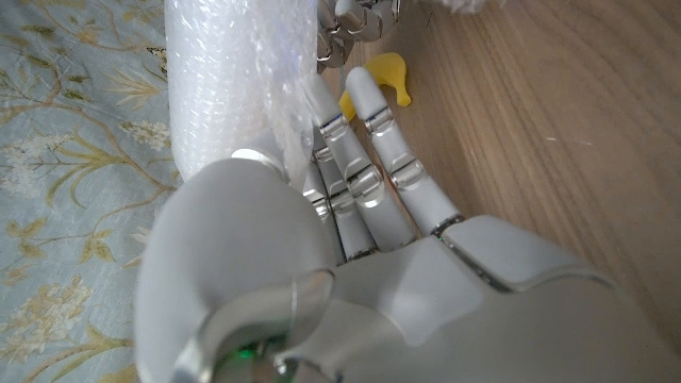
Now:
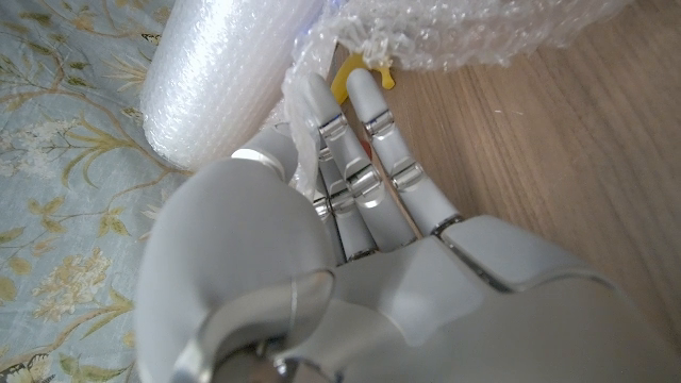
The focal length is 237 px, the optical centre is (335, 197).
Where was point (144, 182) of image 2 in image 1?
[136, 201]
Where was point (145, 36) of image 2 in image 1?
[150, 50]
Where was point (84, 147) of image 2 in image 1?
[74, 163]
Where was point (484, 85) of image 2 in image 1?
[529, 105]
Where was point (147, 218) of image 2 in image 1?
[136, 242]
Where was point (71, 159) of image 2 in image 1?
[59, 176]
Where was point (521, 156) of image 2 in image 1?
[592, 202]
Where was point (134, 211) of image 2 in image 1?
[122, 234]
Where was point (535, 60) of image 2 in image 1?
[606, 74]
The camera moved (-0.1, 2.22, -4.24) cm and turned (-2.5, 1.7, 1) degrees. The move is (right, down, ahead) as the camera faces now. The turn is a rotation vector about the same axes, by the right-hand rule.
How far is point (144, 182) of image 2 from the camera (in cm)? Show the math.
Same point in image 1: (136, 201)
Lens distortion: small
Without the rotation = (136, 201) rotated by (2.5, -1.7, -1) degrees = (124, 194)
Disparity in x = 124 - 144 = -20 px
Pixels from centre = 124 - 335 = -211 px
Depth = (focal length * move right - pixels from centre * move ahead) / disparity = (237 * (-0.1) - (-211) * (-4.24)) / (-20) = (-23.7 - 894.64) / (-20) = -918.34 / (-20) = 45.9 cm
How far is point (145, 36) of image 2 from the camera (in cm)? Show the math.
Same point in image 1: (150, 50)
Lens distortion: small, but non-square pixels can throw off triangulation
Depth ≈ 61.6 cm
